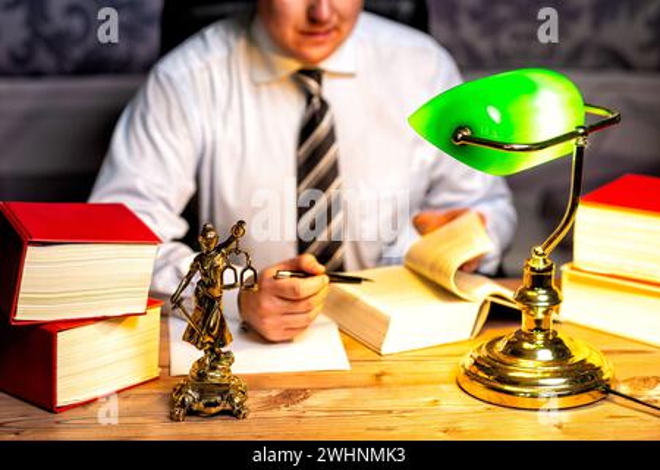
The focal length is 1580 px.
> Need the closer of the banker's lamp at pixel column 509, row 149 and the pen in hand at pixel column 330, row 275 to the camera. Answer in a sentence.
In the depth comparison of the banker's lamp at pixel column 509, row 149 and the pen in hand at pixel column 330, row 275, the closer one is the banker's lamp.
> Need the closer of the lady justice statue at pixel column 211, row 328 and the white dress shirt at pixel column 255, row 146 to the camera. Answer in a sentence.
In the depth comparison of the lady justice statue at pixel column 211, row 328 and the white dress shirt at pixel column 255, row 146, the closer one is the lady justice statue.
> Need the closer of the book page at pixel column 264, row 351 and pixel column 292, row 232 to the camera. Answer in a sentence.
In the depth comparison of the book page at pixel column 264, row 351 and pixel column 292, row 232, the closer one is the book page at pixel column 264, row 351.
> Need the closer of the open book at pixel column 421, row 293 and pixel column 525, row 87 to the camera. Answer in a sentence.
In the depth comparison of the open book at pixel column 421, row 293 and pixel column 525, row 87, the closer one is pixel column 525, row 87.
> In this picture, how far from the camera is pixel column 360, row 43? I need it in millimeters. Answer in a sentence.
From where the picture was taken, pixel column 360, row 43 is about 2577 mm away.
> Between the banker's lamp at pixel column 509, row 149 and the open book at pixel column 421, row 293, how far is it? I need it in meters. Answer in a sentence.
The distance separating the open book at pixel column 421, row 293 and the banker's lamp at pixel column 509, row 149 is roughly 0.329 m.
